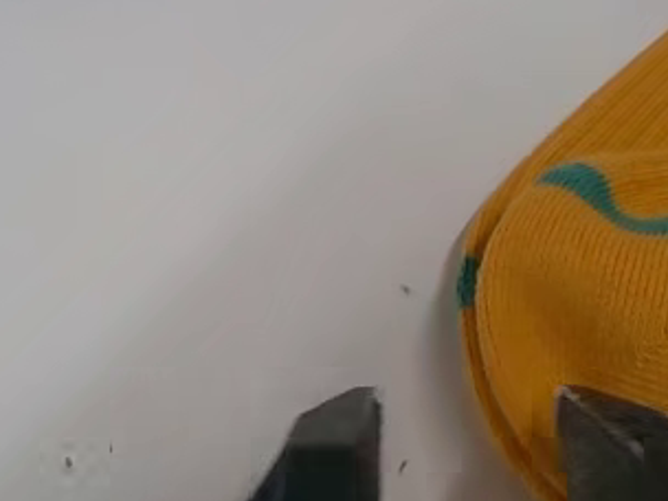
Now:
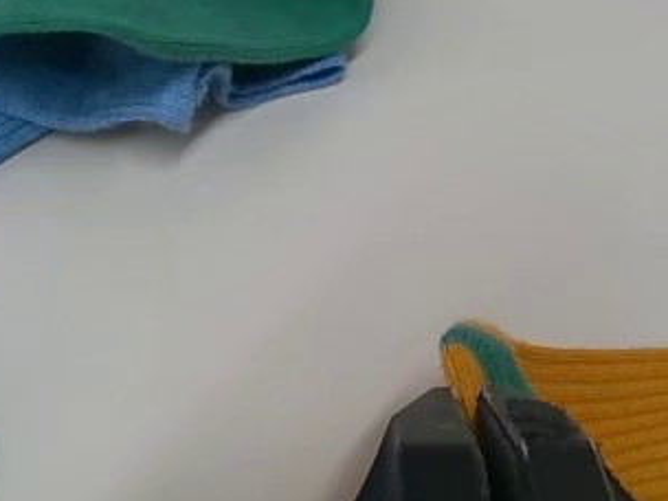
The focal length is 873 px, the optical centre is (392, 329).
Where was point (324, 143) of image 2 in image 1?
out of view
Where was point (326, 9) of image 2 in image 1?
out of view
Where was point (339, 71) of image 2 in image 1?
out of view
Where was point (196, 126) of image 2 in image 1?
out of view
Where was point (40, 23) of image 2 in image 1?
out of view
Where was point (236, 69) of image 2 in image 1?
out of view
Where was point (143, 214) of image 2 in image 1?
out of view
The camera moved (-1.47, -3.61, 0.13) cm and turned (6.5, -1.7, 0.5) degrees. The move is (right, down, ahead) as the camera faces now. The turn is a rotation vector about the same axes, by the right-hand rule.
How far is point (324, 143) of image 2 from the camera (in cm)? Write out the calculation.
Match in image 1: out of view, so can't triangulate
Depth by eye ≈ 19.1 cm
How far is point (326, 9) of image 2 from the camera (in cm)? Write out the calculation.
Match in image 1: out of view, so can't triangulate
Depth by eye ≈ 20.3 cm
